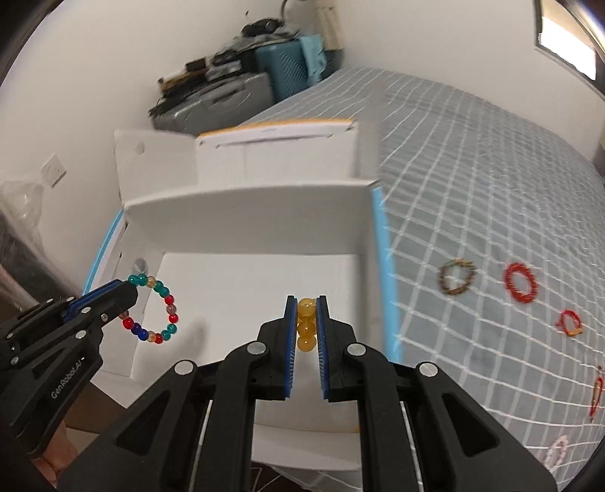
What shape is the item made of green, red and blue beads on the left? It is a round ring shape.
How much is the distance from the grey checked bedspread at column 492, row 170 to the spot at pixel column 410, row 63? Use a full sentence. A string stretched from the grey checked bedspread at column 492, row 170 to the spot at pixel column 410, row 63 would measure 0.752 meters.
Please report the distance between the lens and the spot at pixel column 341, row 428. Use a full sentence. The distance from the camera to the spot at pixel column 341, row 428 comes out to 0.183 meters.
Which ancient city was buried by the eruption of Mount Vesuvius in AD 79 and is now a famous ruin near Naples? The city was Pompeii.
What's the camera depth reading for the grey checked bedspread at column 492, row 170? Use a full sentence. From the viewpoint of this photo, the grey checked bedspread at column 492, row 170 is 0.438 meters away.
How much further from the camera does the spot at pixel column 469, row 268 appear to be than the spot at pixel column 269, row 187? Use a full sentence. The camera's distance to the spot at pixel column 469, row 268 is greater than its distance to the spot at pixel column 269, row 187 by 0.053 meters.
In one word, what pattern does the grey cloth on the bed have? Checked
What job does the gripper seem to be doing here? Putting bracelets into a box
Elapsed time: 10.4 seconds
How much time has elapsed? The elapsed time is 10.4 seconds.
